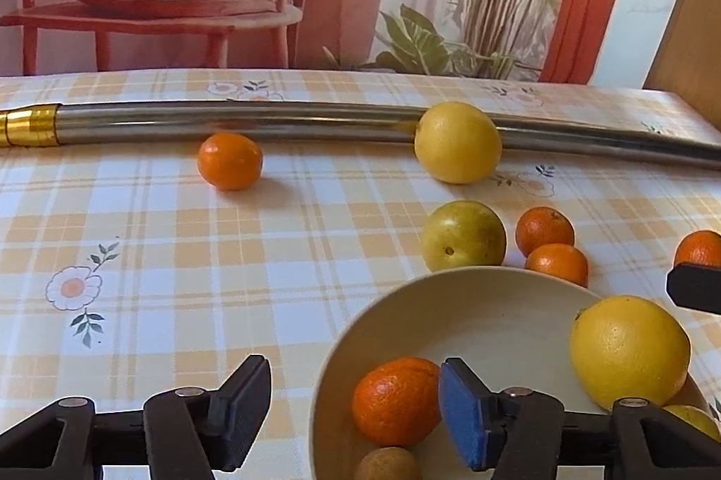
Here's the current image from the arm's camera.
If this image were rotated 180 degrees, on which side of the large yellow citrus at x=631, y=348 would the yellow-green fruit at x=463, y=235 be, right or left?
right
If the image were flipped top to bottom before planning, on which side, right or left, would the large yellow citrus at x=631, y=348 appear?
right
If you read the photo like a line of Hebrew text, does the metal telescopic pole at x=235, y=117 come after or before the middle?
after
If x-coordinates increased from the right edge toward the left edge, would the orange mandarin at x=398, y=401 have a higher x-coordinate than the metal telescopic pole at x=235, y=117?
no
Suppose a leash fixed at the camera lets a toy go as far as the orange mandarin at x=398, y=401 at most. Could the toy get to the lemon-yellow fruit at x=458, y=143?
no
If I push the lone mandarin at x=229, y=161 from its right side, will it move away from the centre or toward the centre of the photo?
away from the centre
